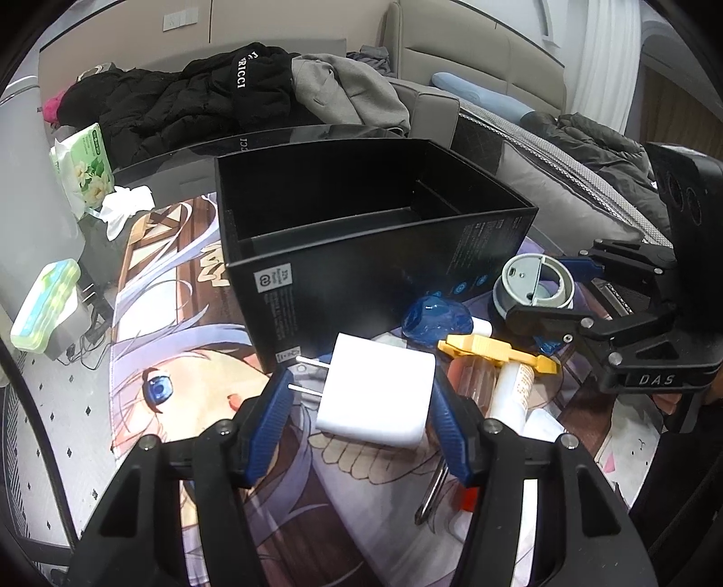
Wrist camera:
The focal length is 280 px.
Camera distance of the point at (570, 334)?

About 11.3 cm.

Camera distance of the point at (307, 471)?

About 10.5 cm.

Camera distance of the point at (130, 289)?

About 15.9 cm.

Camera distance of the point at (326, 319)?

About 12.2 cm.

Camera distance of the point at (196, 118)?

About 53.8 cm.

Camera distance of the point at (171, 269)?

About 17.7 cm.

